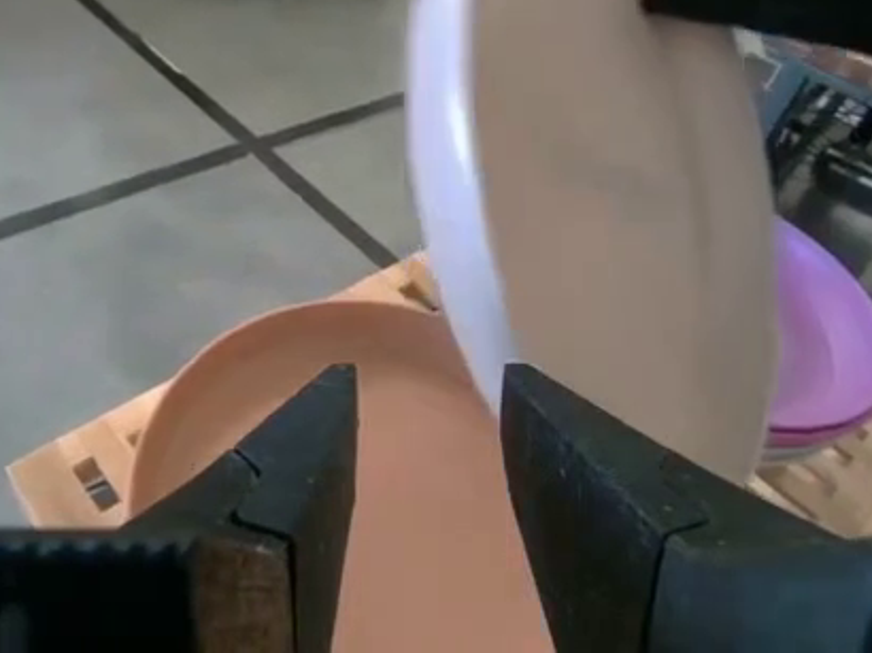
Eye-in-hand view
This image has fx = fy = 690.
the purple plate at <834, 373> ahead of fingertips along the gripper's pointing direction	20.5 cm.
the purple plate at <834, 373> left/right of gripper	Right.
